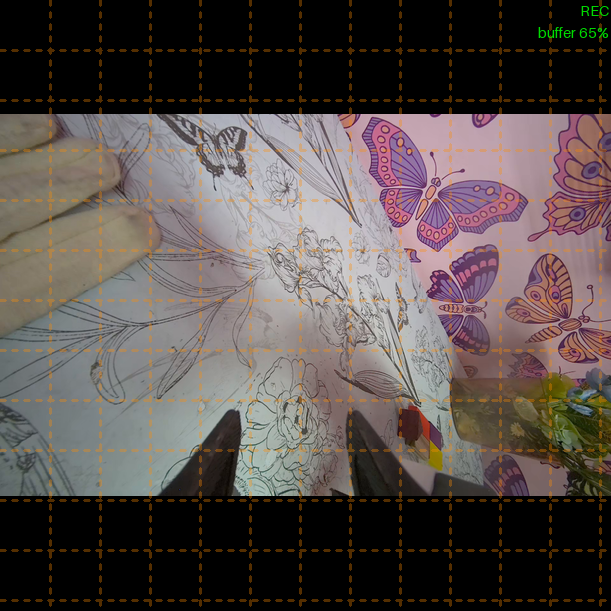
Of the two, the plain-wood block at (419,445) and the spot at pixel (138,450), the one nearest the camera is the spot at pixel (138,450).
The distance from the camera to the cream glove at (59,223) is 11.8 centimeters.
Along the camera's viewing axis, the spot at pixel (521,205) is 40.3 centimeters out.
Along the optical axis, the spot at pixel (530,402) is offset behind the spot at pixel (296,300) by 21.3 centimeters.
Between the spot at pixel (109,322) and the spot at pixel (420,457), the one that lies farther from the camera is the spot at pixel (420,457).
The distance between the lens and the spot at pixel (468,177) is 40.8 centimeters.
